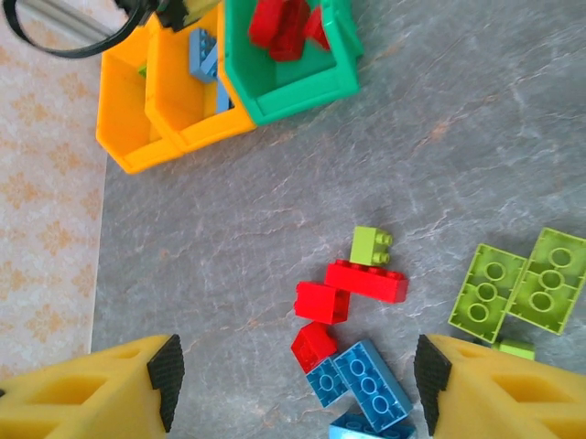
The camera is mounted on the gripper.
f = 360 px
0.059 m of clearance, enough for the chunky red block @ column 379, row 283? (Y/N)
Y
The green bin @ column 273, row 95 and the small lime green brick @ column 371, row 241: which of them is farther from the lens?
the green bin
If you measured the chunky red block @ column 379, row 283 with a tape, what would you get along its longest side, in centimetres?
6.8 cm
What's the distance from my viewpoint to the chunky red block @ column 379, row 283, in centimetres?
28.8 cm
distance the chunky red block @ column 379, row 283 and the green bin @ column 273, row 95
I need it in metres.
0.211 m
